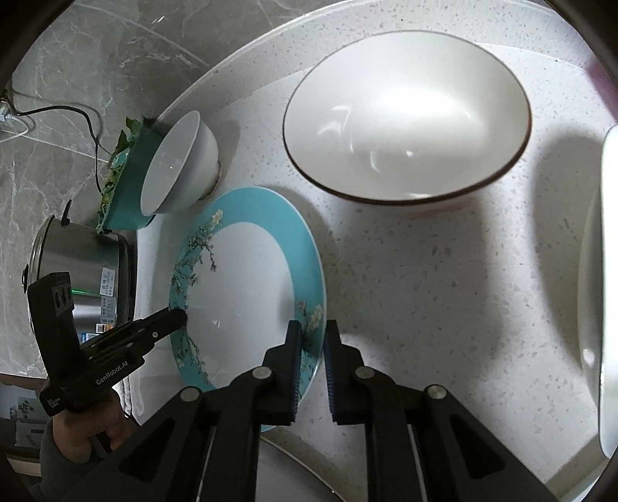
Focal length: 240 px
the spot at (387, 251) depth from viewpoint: 13.4 centimeters
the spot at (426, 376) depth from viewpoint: 11.3 centimeters
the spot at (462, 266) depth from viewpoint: 11.2 centimeters
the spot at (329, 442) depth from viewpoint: 13.5 centimeters
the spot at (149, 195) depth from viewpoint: 21.4 centimeters
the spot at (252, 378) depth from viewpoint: 7.6 centimeters
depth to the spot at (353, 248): 14.6 centimeters
